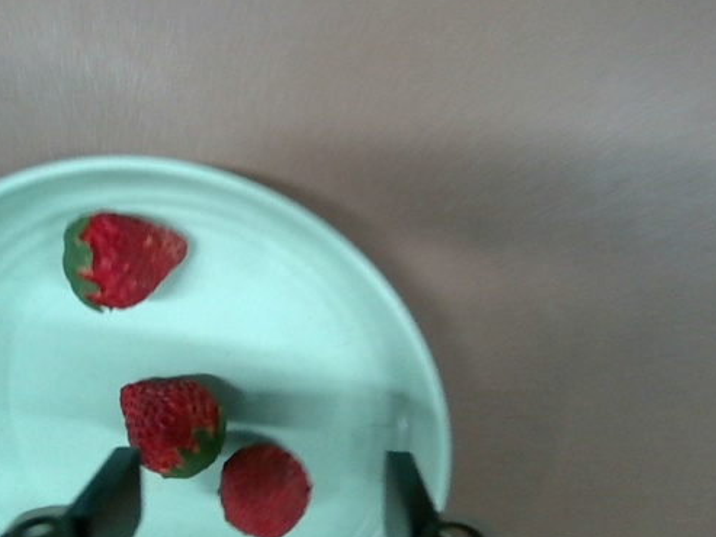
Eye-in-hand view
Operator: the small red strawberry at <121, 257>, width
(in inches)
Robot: 1.5 in
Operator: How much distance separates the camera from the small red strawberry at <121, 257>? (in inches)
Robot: 6.5 in
